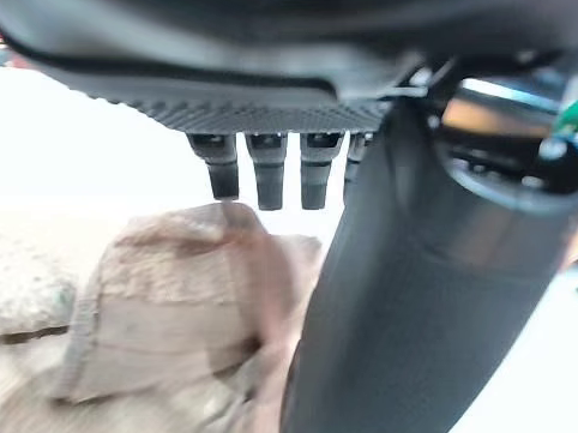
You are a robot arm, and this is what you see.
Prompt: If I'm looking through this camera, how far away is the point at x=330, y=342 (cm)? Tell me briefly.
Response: About 7.0 centimetres.

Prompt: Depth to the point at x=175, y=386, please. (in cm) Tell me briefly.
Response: 14.1 centimetres.

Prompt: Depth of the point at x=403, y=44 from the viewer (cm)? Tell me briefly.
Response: 4.9 centimetres or so.

